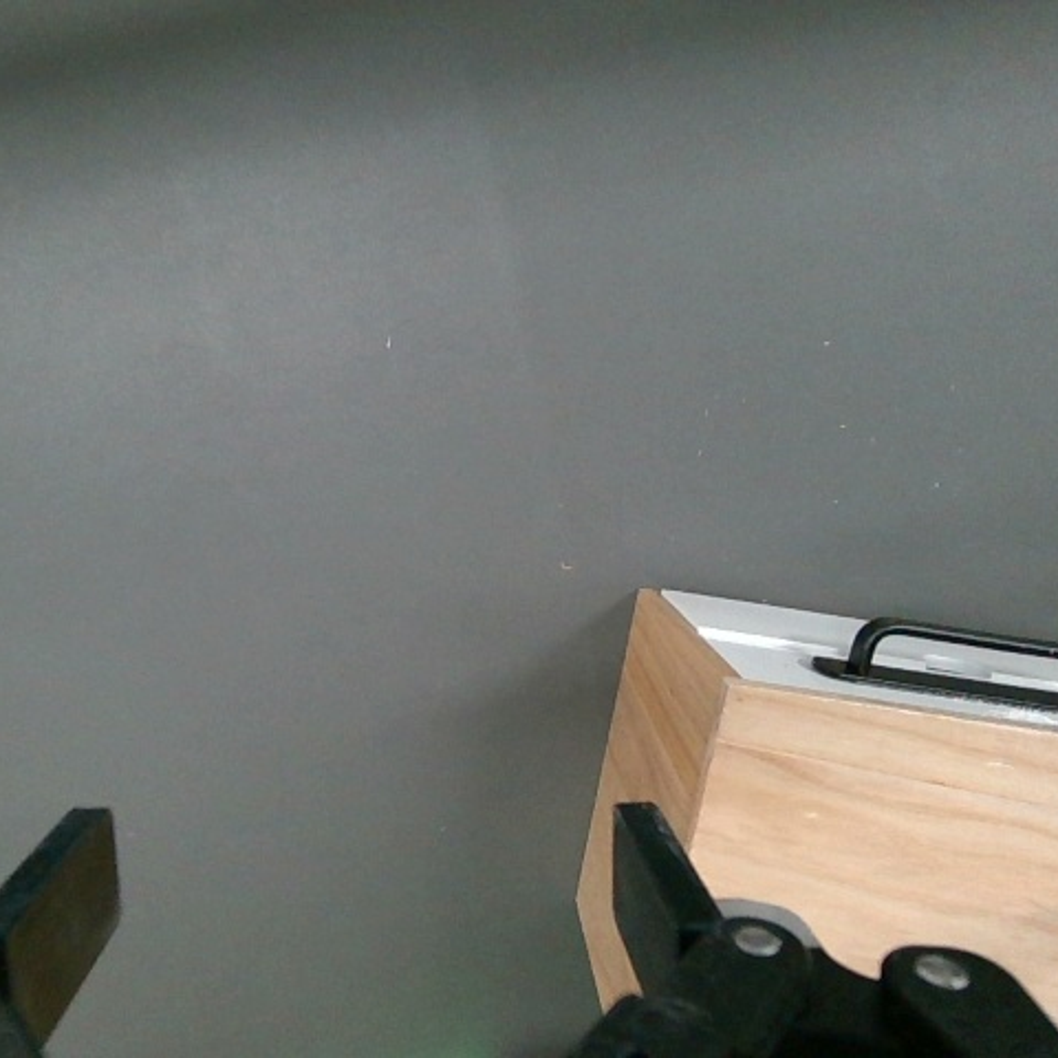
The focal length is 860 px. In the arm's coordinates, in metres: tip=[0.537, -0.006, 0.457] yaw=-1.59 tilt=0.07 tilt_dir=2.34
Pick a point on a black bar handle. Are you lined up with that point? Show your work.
Black bar handle: at (878, 629)
Going straight down, the gripper lands at: (439, 536)
Gap right in the picture ≈ 0.247 m
Gap up in the picture ≈ -0.036 m
Picture right, in the arm's axes = (cos(yaw), sin(yaw)) = (cos(-1.59), sin(-1.59)) = (-0.019, -1.000)
Picture up, in the arm's axes = (-sin(yaw), cos(yaw)) = (1.000, -0.019)
Move = gap right * picture right + gap up * picture up = 0.247 * (-0.019, -1.000) + (-0.036) * (1.000, -0.019) = (-0.041, -0.246) m
Target = tip + move = (0.537, -0.006) + (-0.041, -0.246) = (0.496, -0.252) m
Distance to move = sqrt((-0.041)^2 + (-0.246)^2) = 0.249 m
Lined up (within 0.02 m)? 0.249 >= 0.02, so no
